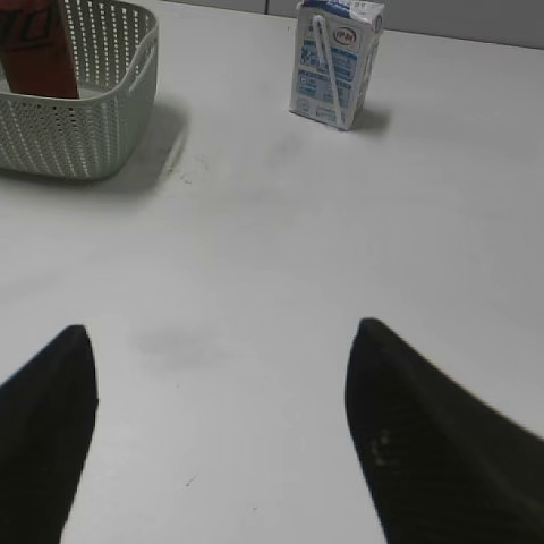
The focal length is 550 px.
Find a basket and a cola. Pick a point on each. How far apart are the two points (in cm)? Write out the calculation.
Basket: pixel (36, 129), depth ≈ 39.6 cm
Cola: pixel (33, 51), depth ≈ 41.4 cm
Gap across the image ≈ 6.2 cm
Depth gap = 41.4 − 39.6 = 1.8 cm
Straight-line distance = √(gap across the image² + depth gap²) = √(6.2² + 1.8²) = 6.5 cm
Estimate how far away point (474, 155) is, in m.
0.495
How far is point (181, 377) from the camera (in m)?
0.345
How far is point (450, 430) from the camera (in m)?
0.078
